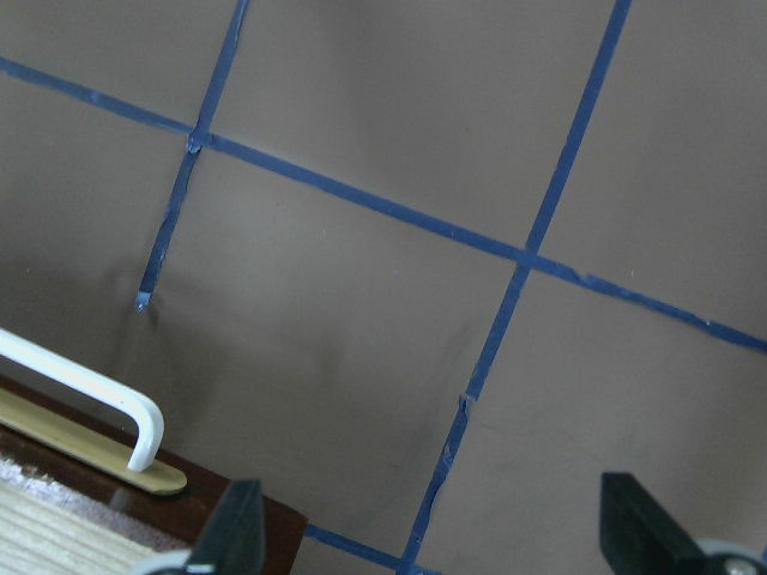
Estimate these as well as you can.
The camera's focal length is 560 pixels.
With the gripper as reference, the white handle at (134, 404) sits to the left.
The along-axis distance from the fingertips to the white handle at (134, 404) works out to 10.1 cm.
